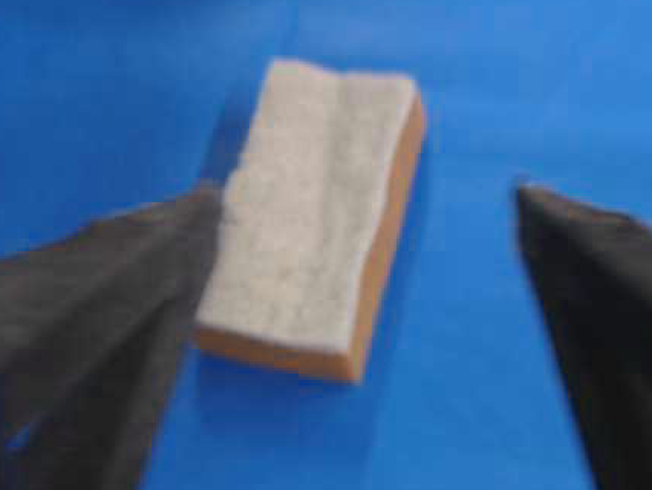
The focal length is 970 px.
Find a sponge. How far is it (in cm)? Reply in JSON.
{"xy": [314, 212], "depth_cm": 28.3}
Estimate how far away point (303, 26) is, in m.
0.380
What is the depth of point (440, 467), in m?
0.280
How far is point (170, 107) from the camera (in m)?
0.363
